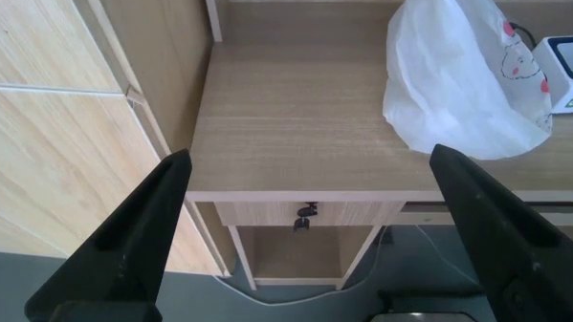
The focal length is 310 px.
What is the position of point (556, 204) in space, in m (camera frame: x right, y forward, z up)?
(0.413, 0.493, -0.067)

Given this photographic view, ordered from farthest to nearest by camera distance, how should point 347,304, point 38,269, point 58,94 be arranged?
point 38,269 → point 347,304 → point 58,94

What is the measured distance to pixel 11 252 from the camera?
1.096 meters

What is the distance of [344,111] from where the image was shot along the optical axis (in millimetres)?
503

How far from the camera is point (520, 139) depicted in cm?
39.3

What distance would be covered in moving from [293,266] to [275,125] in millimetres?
597

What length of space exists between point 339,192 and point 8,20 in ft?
1.282

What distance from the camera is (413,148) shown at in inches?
17.68

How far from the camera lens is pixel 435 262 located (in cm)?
108.7

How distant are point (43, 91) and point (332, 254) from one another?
0.828m

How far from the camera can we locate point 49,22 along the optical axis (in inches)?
11.47

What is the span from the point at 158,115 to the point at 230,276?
0.759 m

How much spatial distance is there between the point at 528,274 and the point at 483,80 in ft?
1.285

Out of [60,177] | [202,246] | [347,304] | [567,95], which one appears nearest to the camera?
[567,95]

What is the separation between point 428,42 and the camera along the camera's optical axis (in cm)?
44.0

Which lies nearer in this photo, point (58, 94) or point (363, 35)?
point (58, 94)

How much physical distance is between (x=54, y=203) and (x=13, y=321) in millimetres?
719

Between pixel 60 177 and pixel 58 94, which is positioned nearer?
pixel 58 94

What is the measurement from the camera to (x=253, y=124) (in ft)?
1.581

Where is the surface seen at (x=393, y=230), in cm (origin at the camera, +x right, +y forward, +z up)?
(39.2, 116.5, -25.7)

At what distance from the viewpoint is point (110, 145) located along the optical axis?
444mm

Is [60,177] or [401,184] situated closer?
[401,184]

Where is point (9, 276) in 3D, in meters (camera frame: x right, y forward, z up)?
(-0.976, 1.086, -0.406)
